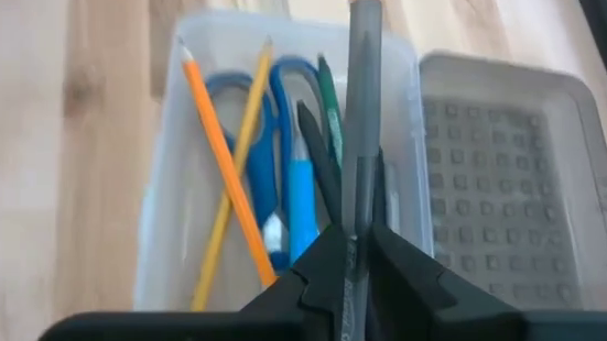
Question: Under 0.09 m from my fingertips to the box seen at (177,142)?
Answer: No.

